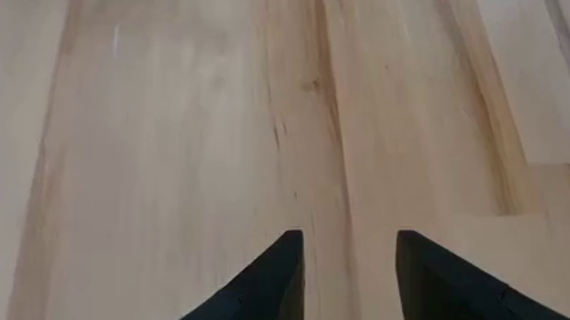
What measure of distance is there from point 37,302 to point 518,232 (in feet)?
0.678

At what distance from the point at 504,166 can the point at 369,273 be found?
89 millimetres

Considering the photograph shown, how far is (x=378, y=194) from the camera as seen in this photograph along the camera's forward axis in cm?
20.7

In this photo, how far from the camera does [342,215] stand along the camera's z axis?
20.2 cm

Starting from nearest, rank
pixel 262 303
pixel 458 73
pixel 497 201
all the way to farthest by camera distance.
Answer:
1. pixel 262 303
2. pixel 497 201
3. pixel 458 73

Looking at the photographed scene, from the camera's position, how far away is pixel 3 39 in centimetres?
23.7

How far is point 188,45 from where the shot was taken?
24.0cm

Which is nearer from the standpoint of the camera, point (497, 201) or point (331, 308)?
point (331, 308)

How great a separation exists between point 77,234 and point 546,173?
219 mm

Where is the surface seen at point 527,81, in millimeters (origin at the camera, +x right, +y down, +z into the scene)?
(133, -43, 240)

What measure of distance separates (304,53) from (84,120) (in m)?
0.113

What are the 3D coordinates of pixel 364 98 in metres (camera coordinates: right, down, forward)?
(0.041, -0.031, 0.230)

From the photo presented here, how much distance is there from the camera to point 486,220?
203 mm

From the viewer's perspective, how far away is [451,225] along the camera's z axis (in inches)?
7.93

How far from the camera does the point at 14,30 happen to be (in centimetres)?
23.9

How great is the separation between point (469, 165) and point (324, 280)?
0.092 m

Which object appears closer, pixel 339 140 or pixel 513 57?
pixel 339 140

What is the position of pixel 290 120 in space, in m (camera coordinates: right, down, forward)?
(0.003, -0.019, 0.223)

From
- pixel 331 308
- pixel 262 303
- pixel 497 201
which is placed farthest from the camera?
pixel 497 201

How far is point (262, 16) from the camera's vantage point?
25.2cm

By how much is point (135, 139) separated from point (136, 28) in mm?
66

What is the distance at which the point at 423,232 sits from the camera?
20.0cm

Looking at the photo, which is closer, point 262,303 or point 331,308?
point 262,303
